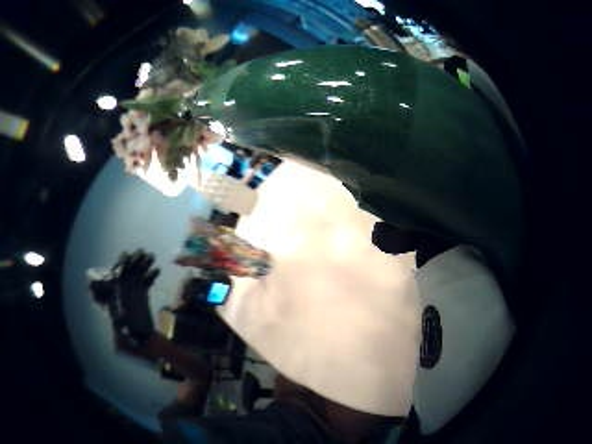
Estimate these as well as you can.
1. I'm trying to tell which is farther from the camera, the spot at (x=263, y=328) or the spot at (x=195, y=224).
The spot at (x=263, y=328).
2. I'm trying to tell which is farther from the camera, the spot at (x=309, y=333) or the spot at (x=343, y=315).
The spot at (x=309, y=333).
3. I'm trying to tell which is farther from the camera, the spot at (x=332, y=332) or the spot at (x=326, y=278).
The spot at (x=326, y=278).
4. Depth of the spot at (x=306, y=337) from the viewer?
I'd say 22.3cm.
